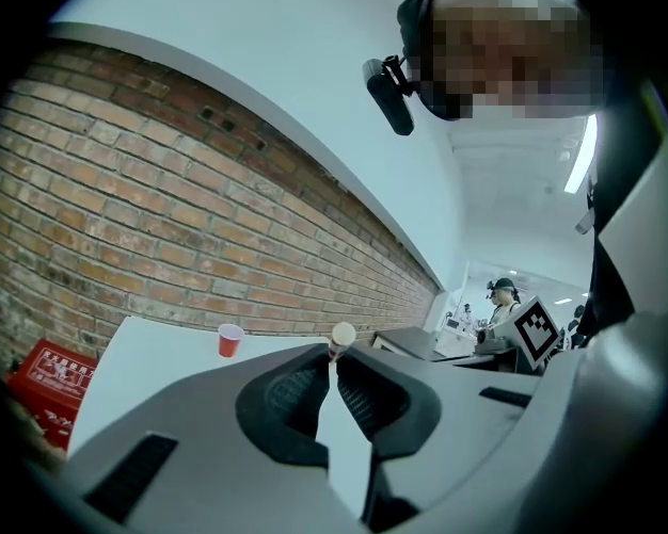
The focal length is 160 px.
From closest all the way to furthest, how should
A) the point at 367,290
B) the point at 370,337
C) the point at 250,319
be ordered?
the point at 250,319
the point at 367,290
the point at 370,337

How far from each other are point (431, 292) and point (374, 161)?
105.25 inches

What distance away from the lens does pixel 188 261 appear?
1.279 ft

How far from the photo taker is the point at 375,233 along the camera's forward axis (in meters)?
0.999

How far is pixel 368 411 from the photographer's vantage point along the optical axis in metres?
0.071

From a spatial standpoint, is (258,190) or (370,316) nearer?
(258,190)

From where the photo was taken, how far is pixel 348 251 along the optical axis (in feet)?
2.808

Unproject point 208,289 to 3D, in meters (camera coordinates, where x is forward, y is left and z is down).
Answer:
(0.446, 0.409, 0.075)

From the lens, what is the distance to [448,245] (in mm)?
1703

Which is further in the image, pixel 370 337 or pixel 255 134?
pixel 370 337

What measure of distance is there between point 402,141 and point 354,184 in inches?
18.67

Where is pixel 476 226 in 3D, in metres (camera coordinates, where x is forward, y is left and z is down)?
(2.163, -2.412, -0.680)

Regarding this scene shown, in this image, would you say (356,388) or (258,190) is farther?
(258,190)

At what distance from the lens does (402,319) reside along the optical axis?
1798mm

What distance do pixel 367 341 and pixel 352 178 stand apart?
1.227 m

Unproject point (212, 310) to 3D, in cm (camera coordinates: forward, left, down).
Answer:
(46.7, 41.5, 15.2)

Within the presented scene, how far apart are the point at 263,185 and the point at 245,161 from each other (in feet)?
0.330

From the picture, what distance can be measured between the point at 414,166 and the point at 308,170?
2.370 ft

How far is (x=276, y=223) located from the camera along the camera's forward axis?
1.838ft

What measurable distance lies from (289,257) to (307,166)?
0.377 meters

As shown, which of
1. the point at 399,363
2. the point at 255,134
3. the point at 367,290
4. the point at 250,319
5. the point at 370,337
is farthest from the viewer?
the point at 370,337

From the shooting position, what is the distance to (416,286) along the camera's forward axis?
1.862m

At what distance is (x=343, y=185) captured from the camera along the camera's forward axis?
72.4cm
